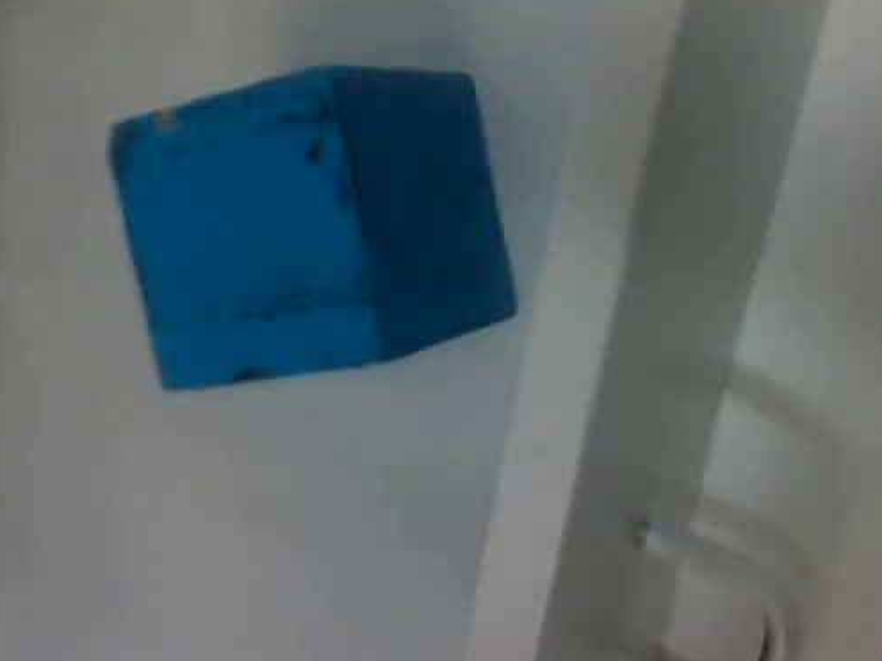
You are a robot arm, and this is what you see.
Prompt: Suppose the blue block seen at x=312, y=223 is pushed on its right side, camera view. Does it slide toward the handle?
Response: No

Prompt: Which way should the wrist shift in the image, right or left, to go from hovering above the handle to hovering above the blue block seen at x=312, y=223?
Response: Left

